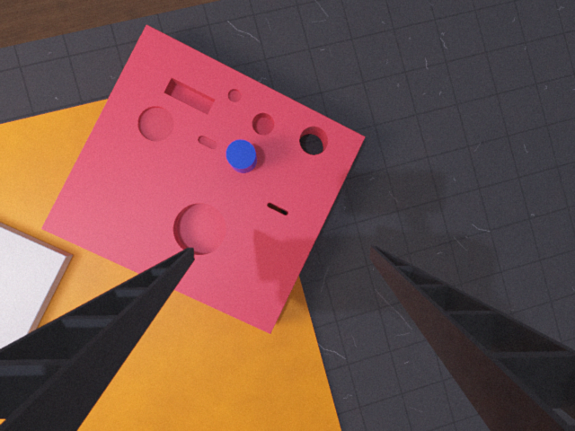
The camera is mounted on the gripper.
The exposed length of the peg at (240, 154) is 2 centimeters.
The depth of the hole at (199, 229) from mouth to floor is 1 centimeter.
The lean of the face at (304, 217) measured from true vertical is 90°.
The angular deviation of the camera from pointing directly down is 4°.
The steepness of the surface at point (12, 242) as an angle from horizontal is 0°.
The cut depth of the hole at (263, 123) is 1 centimeter.
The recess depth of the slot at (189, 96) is 1 centimeter.
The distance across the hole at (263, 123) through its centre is 2 centimeters.
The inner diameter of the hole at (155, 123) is 3 centimeters.
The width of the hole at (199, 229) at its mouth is 5 centimeters.
